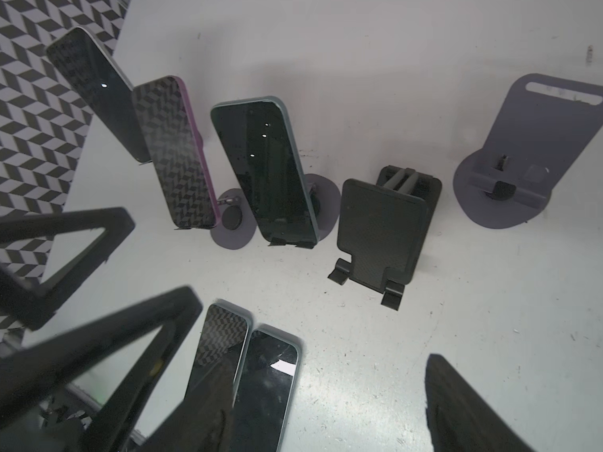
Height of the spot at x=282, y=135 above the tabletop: 132 millimetres
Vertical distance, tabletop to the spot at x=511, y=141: 86 millimetres
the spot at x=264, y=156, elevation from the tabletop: 120 millimetres
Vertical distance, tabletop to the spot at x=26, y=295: 222 millimetres
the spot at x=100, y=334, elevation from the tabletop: 244 millimetres
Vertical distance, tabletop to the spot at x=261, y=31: 0 millimetres
